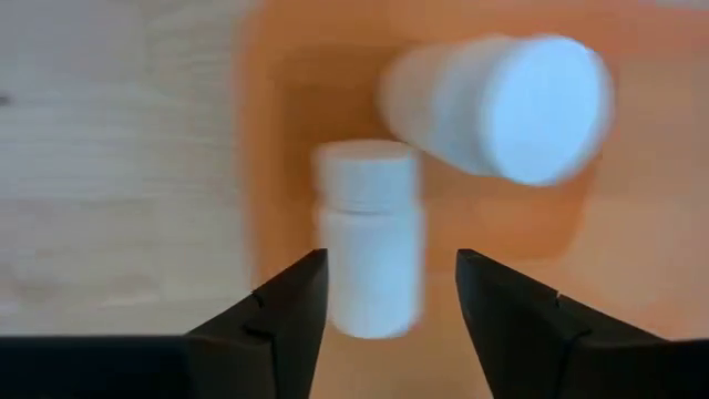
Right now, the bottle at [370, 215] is 0.020 meters from the gripper tips.
